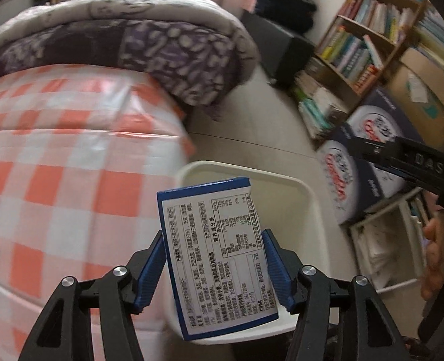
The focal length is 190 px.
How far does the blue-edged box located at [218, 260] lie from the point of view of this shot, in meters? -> 0.096 meters
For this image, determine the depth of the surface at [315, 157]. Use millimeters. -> 839 millimeters
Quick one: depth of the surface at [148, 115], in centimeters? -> 27.8 centimeters
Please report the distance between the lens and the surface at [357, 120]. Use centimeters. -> 60.0 centimeters
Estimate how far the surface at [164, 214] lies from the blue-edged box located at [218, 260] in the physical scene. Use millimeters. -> 40 millimeters
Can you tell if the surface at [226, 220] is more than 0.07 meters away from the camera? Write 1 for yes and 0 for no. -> 1
